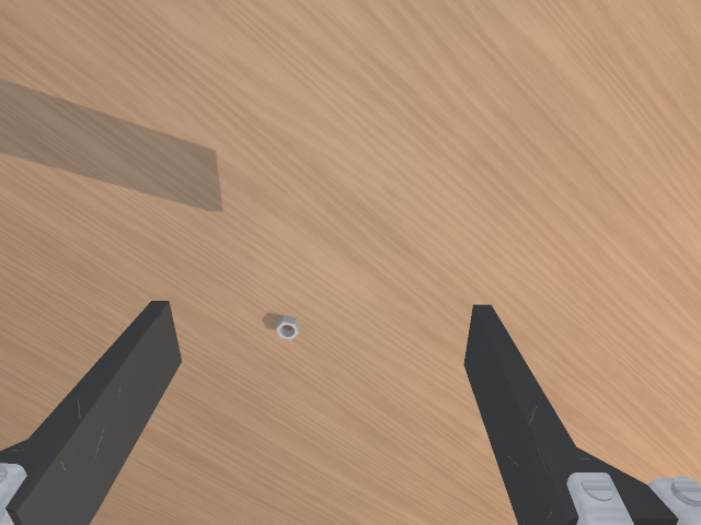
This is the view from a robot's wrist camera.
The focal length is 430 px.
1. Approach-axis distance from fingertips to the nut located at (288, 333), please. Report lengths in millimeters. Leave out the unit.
63
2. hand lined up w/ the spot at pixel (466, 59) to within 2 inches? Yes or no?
No
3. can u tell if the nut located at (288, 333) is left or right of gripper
left
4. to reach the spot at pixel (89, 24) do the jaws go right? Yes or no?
No
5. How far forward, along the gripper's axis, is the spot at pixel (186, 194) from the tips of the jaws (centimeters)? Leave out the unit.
6.6
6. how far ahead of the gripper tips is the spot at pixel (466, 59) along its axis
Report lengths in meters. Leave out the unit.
0.062
